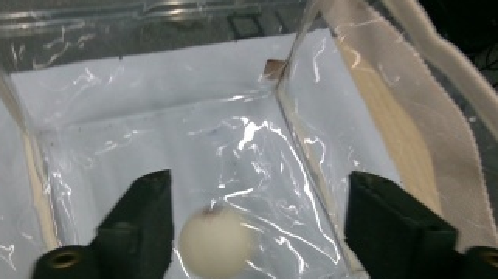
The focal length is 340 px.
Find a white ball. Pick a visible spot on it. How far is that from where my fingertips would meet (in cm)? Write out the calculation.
Where the fingertips would meet: pixel (258, 195), depth ≈ 11.2 cm
White ball: pixel (214, 245), depth ≈ 28.7 cm
Ahead = object depth - fingertip depth = 28.7 - 11.2 = 17.5 cm
Right of the fingertips ≈ -2.3 cm
Down from the fingertips ≈ 5.3 cm
Distance = sqrt(ahead^2 + right^2 + down^2) = sqrt(17.5^2 + (-2.3)^2 + 5.3^2) = 18.4 cm
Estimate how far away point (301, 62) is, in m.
0.375
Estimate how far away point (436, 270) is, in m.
0.073
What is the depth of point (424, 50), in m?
0.137
